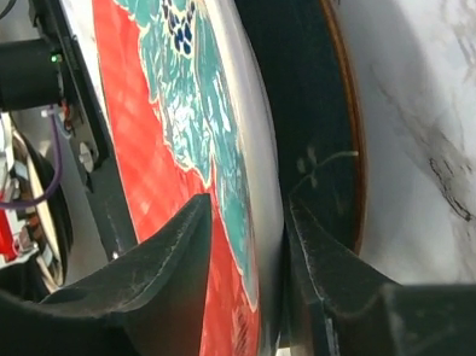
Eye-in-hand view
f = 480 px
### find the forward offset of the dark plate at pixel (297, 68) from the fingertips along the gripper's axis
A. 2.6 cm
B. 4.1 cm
B.

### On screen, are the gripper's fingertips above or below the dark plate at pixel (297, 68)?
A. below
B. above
A.

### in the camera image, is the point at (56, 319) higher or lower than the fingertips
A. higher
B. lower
B.

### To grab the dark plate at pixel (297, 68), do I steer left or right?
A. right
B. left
A.

